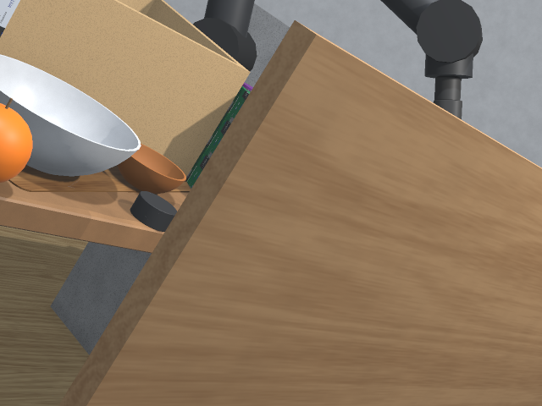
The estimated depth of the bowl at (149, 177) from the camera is 101.3 centimetres.
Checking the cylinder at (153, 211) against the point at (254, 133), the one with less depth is the point at (254, 133).
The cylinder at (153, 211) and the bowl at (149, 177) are 8.3 centimetres apart.
